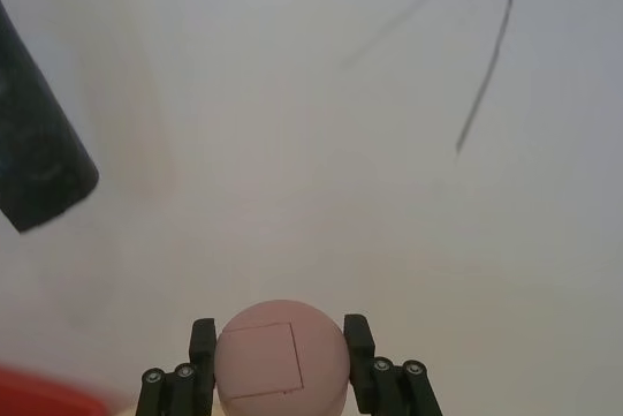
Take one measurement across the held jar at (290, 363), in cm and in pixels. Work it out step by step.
Real size: about 4.6 cm
Opposite edges: (216, 366), (349, 361)
Apparent size = sqrt((349 - 216)^2 + (366 - 361)^2) = 133 px
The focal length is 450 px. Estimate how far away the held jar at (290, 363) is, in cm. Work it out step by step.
Depth = focal length * real size / apparent size = 450 * 4.6 / 133 = 15.6 cm
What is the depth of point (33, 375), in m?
0.41
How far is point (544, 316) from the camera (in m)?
0.26
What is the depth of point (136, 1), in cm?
26.8
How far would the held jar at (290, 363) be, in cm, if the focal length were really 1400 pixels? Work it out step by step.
Depth = focal length * real size / apparent size = 1400 * 4.6 / 133 = 48.4 cm
